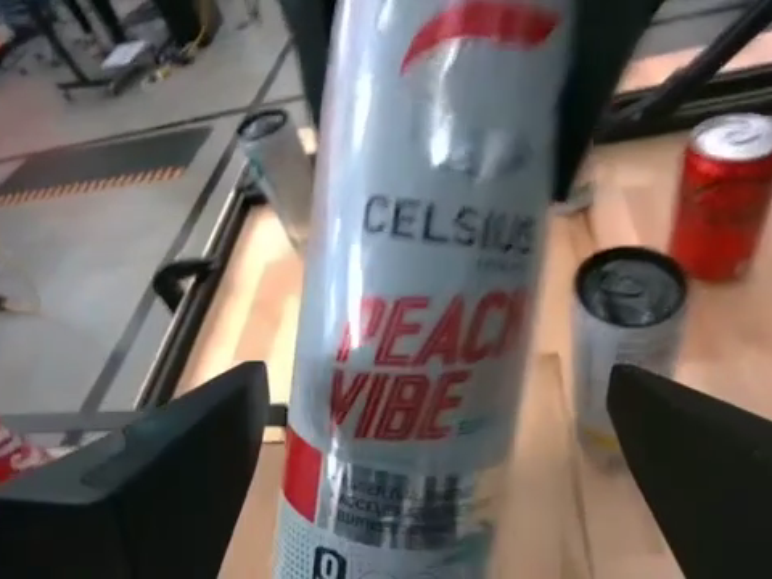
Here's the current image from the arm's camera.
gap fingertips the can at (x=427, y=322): 0.7 inches
